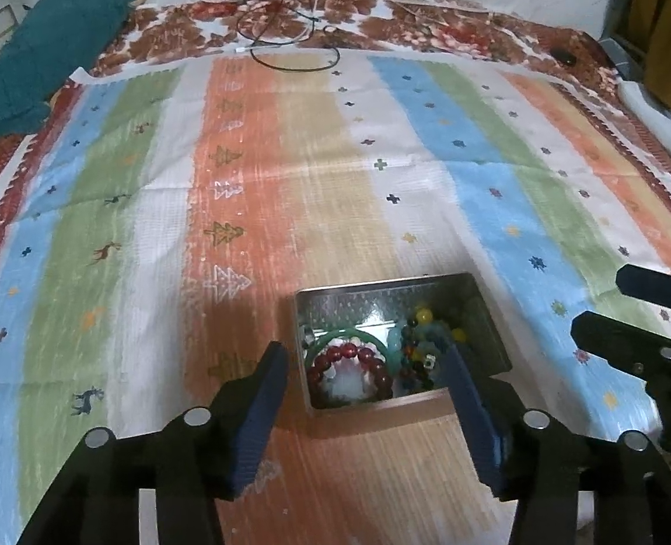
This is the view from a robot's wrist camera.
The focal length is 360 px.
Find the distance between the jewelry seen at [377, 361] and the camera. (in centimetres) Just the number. 28.2
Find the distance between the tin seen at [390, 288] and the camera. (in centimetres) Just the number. 26.6
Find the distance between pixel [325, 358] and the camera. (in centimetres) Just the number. 28.0
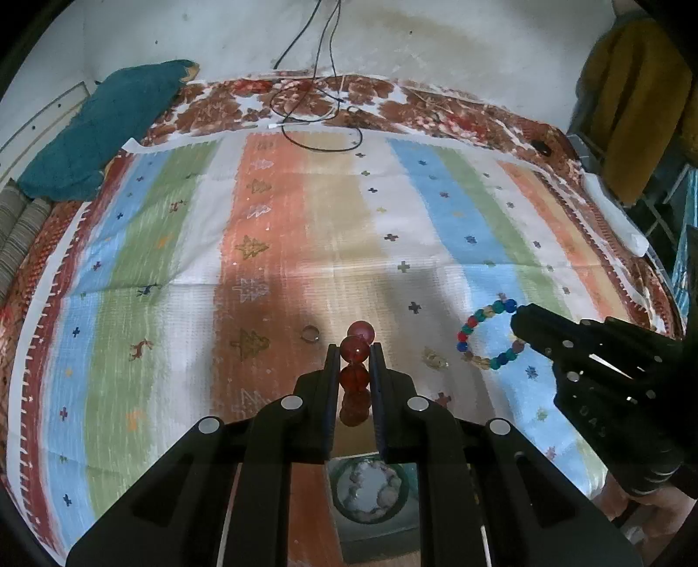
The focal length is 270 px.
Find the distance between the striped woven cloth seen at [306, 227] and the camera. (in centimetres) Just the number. 36.0
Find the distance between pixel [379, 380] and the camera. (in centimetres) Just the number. 8.8
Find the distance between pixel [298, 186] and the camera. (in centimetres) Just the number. 40.8
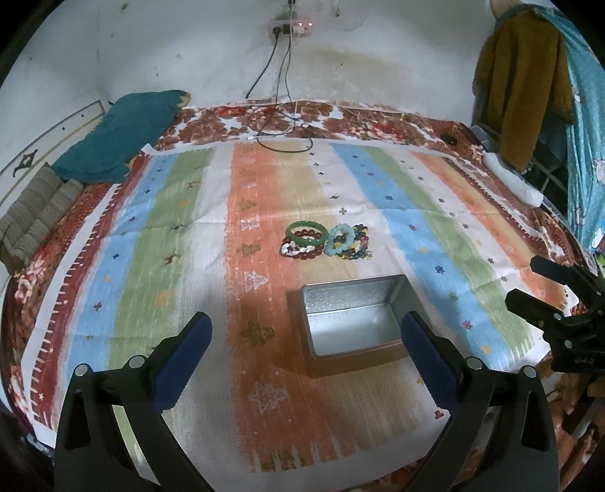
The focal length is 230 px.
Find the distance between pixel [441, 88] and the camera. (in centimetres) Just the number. 90.3
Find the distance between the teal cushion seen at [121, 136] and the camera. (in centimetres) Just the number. 53.1
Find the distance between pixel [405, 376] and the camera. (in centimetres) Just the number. 24.2
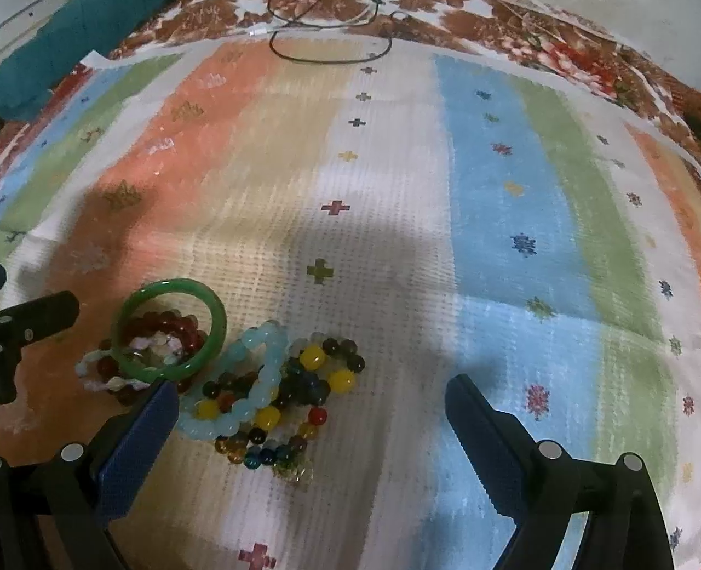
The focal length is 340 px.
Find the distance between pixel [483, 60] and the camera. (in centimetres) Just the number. 40.0
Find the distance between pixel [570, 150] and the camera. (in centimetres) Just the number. 30.0
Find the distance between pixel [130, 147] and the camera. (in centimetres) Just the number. 27.5
